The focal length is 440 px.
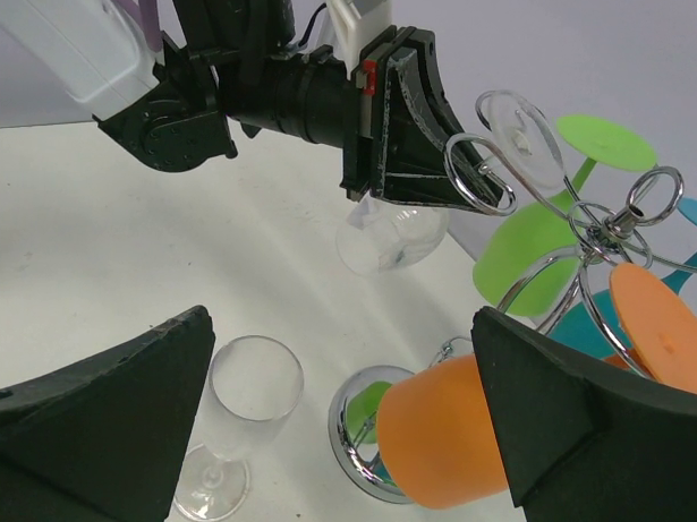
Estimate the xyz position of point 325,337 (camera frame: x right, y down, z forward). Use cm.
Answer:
(-2.7, 9.3, 53.4)

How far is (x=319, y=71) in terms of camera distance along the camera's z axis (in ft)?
0.929

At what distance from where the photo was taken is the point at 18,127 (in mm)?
580

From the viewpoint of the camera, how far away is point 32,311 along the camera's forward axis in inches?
16.93

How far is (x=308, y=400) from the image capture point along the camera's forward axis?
47.4cm

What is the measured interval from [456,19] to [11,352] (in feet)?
2.357

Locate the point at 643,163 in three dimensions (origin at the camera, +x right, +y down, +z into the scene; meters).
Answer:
(0.211, -0.070, 0.314)

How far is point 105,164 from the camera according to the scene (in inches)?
23.21

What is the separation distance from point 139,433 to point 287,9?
261 mm

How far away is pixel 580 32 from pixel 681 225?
27.6 cm

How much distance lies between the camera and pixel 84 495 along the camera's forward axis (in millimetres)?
76

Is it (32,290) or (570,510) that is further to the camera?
(32,290)

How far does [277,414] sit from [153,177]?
1.568 feet

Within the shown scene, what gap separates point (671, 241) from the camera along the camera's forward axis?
55.2 centimetres

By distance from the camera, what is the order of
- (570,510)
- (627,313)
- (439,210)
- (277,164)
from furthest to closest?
(277,164)
(439,210)
(627,313)
(570,510)

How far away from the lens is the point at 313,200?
0.695m

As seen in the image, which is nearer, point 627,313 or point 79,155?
point 627,313

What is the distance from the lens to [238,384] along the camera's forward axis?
24.2 cm

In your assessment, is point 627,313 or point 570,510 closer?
point 570,510

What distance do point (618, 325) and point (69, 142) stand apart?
2.191ft

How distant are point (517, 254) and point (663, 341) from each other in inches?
8.46

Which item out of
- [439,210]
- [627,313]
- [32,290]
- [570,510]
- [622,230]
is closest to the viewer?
[570,510]

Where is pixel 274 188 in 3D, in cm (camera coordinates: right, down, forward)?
(-11.3, -11.1, 68.0)
